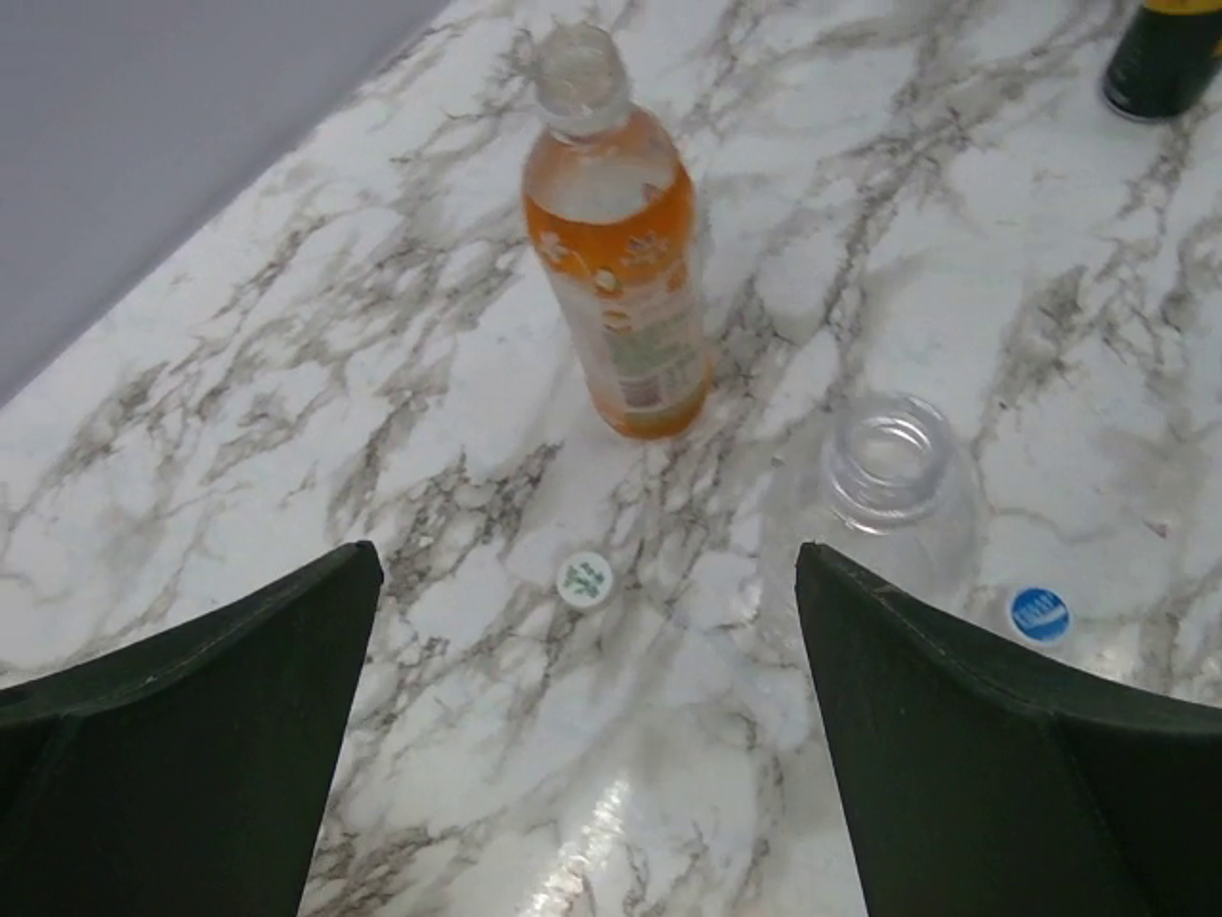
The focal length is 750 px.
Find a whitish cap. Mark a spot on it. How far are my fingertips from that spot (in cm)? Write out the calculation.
Where the fingertips would meet: at (584, 562), depth ≈ 14.9 cm
Whitish cap: at (585, 577), depth ≈ 37.6 cm
Forward = object depth - fingertip depth = 37.6 - 14.9 = 22.7 cm
Right of the fingertips ≈ -0.9 cm
Down from the fingertips ≈ 3.7 cm
Straight-line distance = sqrt(forward^2 + right^2 + down^2) = sqrt(22.7^2 + (-0.9)^2 + 3.7^2) = 23.0 cm
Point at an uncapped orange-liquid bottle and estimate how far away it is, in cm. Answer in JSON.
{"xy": [619, 285], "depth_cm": 27.9}
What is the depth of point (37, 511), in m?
0.458
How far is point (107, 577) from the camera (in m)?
0.432
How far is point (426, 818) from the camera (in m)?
0.355
